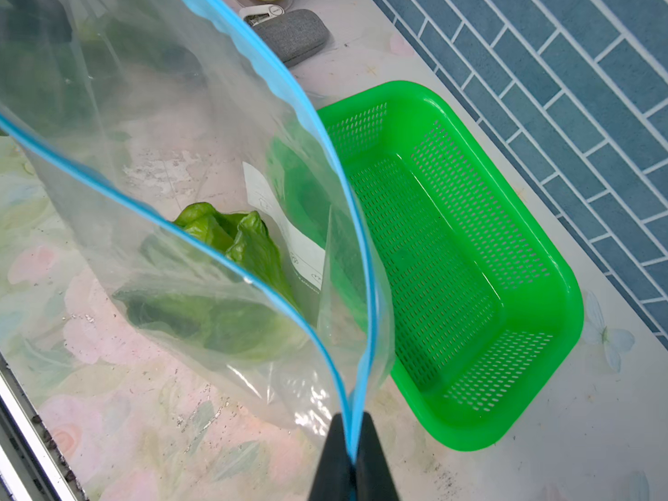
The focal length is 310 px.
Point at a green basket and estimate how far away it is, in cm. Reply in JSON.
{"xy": [489, 313], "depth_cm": 44.6}
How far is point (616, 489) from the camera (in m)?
0.430
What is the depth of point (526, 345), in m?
0.378
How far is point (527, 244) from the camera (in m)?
0.396
